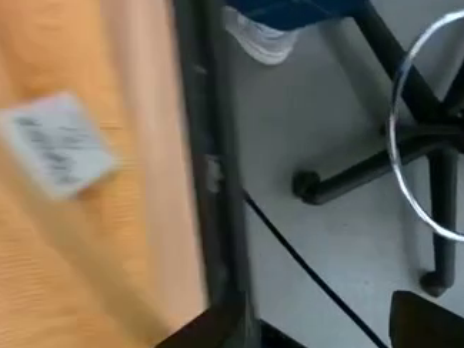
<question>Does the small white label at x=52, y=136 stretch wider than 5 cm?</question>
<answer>No.</answer>
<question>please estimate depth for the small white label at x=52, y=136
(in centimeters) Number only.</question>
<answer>15.0</answer>
